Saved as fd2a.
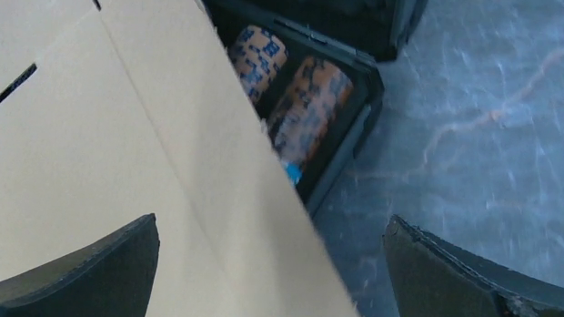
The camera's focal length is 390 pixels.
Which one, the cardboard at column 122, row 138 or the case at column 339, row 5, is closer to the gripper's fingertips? The cardboard.
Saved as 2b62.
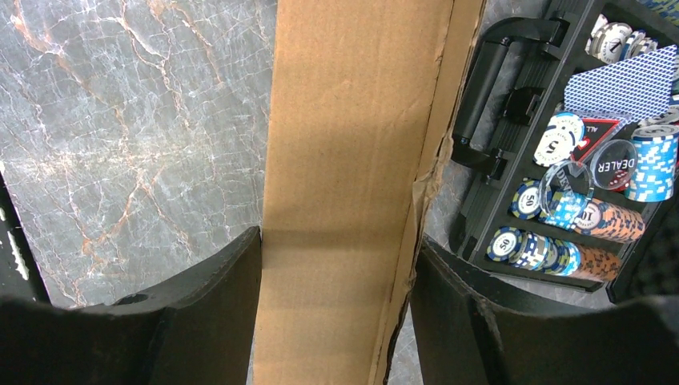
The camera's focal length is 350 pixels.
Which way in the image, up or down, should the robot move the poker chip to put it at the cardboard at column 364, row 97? Up.
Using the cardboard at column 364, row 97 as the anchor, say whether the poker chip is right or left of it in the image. Right.
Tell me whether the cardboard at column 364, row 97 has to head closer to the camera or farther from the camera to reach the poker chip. Farther.
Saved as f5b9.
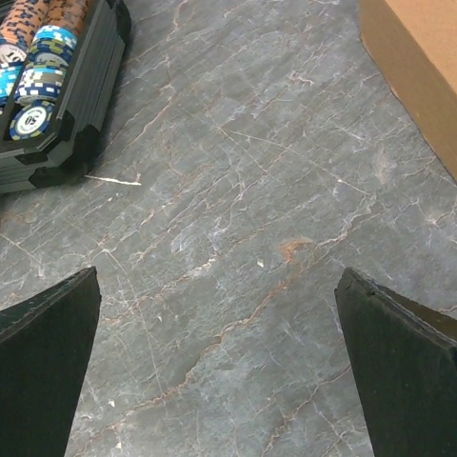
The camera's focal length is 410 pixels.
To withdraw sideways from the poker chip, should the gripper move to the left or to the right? Right.
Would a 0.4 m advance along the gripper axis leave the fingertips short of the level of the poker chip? No.
